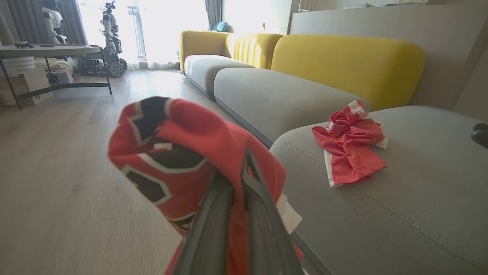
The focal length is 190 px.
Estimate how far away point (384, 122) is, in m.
0.667
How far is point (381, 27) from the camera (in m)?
1.276
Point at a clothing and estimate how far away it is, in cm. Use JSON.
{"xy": [353, 133], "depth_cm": 49.7}
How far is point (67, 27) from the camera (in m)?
2.697
